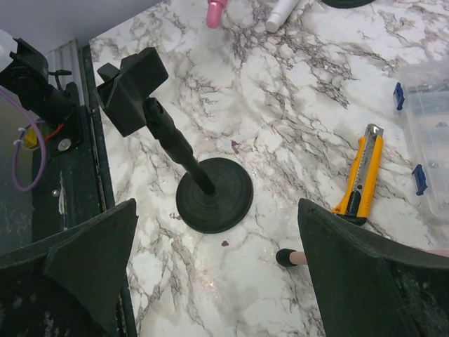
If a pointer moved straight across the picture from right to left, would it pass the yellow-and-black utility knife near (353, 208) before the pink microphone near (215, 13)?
Yes
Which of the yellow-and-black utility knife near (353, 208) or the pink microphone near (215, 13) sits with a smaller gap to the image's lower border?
The yellow-and-black utility knife
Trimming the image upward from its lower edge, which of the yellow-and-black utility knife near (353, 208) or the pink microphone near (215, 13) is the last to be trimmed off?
The pink microphone
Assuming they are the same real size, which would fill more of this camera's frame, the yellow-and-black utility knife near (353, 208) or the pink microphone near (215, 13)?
The yellow-and-black utility knife
